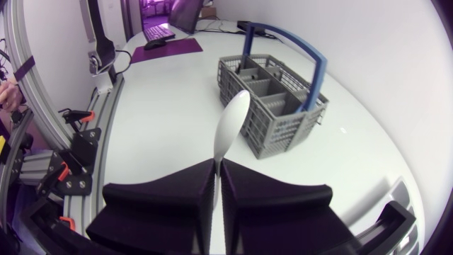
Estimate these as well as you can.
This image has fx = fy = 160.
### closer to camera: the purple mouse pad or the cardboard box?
The purple mouse pad.

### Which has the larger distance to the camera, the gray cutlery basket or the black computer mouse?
The black computer mouse.

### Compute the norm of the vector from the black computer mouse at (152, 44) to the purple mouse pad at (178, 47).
14.0 centimeters.

